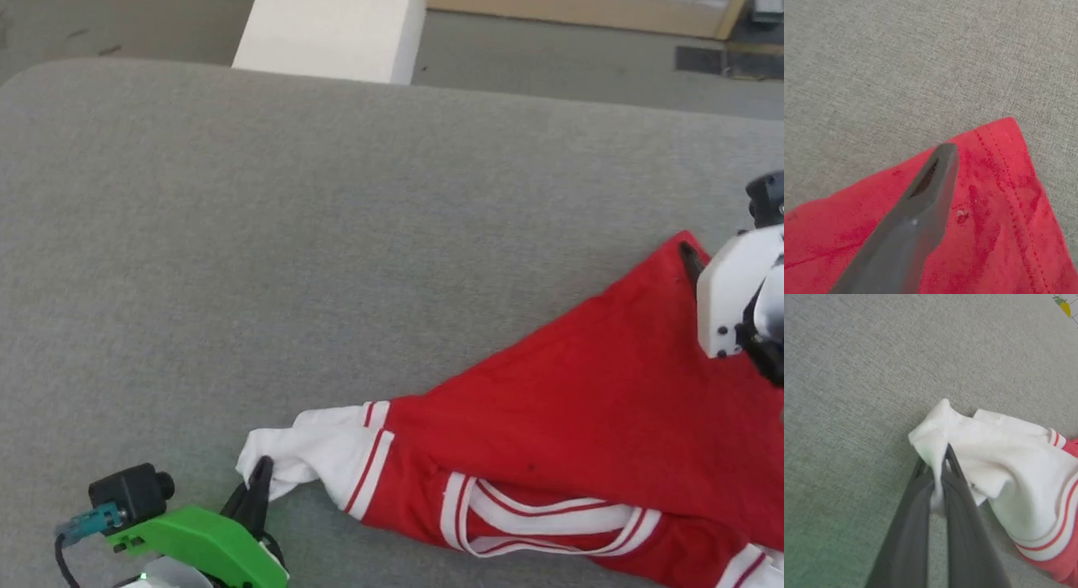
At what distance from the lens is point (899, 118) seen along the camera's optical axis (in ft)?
0.51

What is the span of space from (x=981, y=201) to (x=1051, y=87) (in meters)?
0.06

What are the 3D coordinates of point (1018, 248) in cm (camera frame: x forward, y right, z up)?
(13.1, 3.4, -4.0)

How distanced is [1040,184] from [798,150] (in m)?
0.10

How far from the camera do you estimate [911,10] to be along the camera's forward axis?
0.587ft

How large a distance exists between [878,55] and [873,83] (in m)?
0.02

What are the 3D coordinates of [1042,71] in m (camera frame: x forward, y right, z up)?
(0.157, 0.055, 0.038)

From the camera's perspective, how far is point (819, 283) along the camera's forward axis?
139mm

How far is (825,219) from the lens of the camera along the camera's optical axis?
144 millimetres

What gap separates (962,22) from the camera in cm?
17.3

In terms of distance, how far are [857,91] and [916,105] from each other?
0.03 metres

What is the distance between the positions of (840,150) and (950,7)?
93 millimetres

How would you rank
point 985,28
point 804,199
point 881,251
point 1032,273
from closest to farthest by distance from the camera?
1. point 881,251
2. point 1032,273
3. point 804,199
4. point 985,28

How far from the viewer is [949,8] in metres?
0.18

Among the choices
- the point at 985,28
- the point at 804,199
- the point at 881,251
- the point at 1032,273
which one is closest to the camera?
the point at 881,251

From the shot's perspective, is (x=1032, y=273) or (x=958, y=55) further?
(x=958, y=55)

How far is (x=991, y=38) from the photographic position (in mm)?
167

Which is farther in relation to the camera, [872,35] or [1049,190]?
[872,35]

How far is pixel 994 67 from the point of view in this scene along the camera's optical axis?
0.526ft

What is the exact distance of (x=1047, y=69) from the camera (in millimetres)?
157

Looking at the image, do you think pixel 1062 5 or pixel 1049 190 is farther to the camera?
pixel 1062 5

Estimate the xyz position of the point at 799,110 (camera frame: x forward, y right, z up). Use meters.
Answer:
(0.163, -0.056, 0.017)
